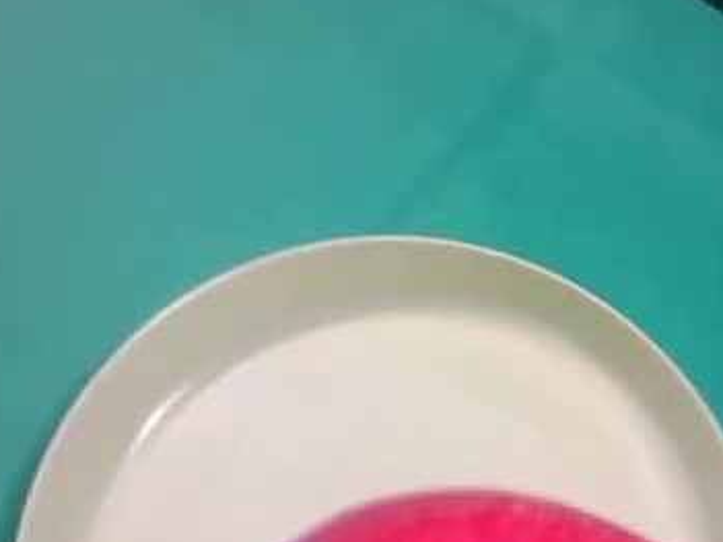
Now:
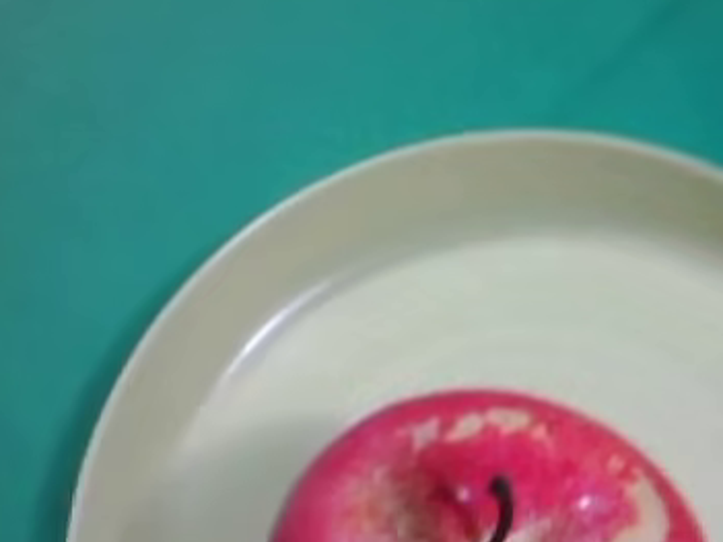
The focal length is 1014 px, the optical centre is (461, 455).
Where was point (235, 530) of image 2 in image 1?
out of view
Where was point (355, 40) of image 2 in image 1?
[233, 153]
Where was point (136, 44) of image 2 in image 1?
[44, 174]
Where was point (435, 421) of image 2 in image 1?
moved
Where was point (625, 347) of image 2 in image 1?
[478, 393]
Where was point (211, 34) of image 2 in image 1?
[108, 159]
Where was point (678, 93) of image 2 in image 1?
[514, 174]
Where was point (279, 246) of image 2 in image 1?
[170, 335]
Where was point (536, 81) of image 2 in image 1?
[391, 174]
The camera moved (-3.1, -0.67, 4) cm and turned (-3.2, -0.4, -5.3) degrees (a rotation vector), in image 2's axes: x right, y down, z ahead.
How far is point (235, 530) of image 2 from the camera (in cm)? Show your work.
Same point in image 1: out of view, so can't triangulate
Depth ~ 23.0 cm
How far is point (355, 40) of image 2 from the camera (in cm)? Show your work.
Same point in image 1: (233, 153)
Lens distortion: small
With the camera's turn undone = (233, 153) rotated by (3.2, 0.4, 5.3) degrees = (268, 71)
Disparity in x = 268 - 355 = -87 px
Pixels from centre = 268 - 461 = -193 px
Depth = (focal length * move right - pixels from centre * move ahead) / disparity = (1014 * (-3.1) - (-193) * 4) / (-87) = (-3143.4 - (-772)) / (-87) = -2371.4 / (-87) = 27.3 cm
